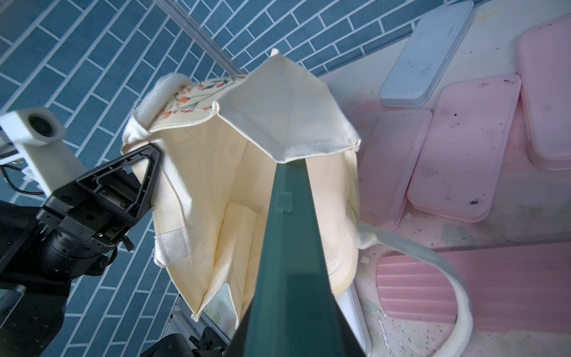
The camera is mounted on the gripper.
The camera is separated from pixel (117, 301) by 0.532 m.
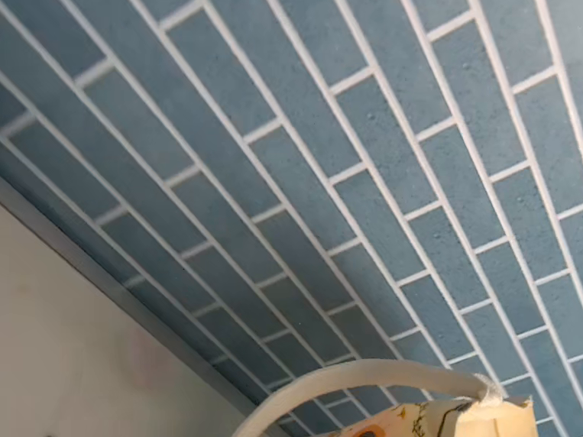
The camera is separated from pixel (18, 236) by 0.460 m.
